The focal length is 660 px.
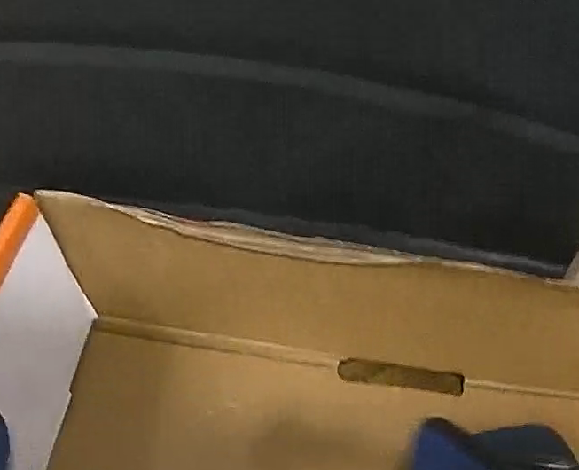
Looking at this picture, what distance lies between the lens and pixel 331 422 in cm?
26.2

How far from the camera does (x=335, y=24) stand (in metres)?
0.206

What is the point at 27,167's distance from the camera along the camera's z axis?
9.42 inches

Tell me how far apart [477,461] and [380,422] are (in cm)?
15.9

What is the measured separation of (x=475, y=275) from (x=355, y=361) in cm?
7.0

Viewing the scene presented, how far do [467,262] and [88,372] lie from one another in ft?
0.527

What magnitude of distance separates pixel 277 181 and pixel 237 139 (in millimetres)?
23

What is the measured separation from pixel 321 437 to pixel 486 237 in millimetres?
103

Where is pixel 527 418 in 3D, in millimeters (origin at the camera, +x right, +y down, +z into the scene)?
(110, 81, 279)

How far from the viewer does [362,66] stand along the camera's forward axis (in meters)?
0.215

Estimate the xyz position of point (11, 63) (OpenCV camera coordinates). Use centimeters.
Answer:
(-9.6, -6.1, 21.2)

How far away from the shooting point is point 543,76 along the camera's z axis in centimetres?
21.1

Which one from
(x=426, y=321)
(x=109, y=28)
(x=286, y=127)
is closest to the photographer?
(x=109, y=28)

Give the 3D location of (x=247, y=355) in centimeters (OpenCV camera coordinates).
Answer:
(-1.7, 5.1, 27.8)

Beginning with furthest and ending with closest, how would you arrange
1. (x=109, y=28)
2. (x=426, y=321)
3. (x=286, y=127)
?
(x=426, y=321) → (x=286, y=127) → (x=109, y=28)

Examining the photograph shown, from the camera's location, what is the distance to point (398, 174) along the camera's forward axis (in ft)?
0.788

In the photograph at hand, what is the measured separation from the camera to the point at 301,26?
20.7 cm

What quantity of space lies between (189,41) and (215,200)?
0.212 feet

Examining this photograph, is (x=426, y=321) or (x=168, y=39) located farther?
(x=426, y=321)

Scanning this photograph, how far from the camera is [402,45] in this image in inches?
8.24

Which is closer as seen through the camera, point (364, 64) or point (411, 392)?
point (364, 64)

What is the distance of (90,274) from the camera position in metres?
0.256

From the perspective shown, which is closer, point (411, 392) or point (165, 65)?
point (165, 65)
